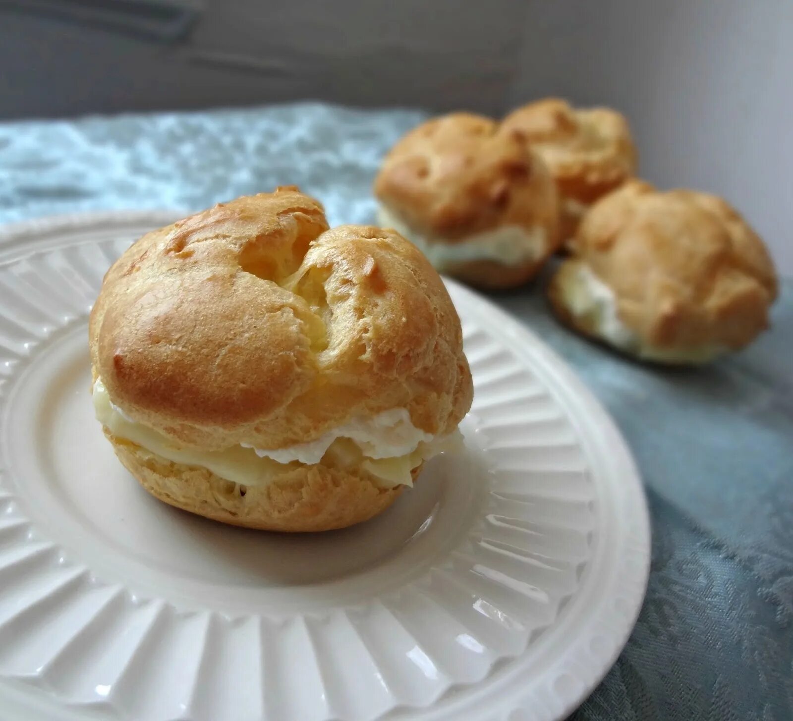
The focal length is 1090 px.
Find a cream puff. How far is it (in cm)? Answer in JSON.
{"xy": [276, 365], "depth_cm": 20.8}
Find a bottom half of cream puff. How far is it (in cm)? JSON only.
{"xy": [280, 473], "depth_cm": 21.9}
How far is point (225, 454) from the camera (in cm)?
21.7
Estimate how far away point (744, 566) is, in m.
0.278
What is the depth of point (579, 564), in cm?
23.5
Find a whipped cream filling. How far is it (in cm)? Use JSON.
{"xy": [261, 467], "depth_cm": 21.9}
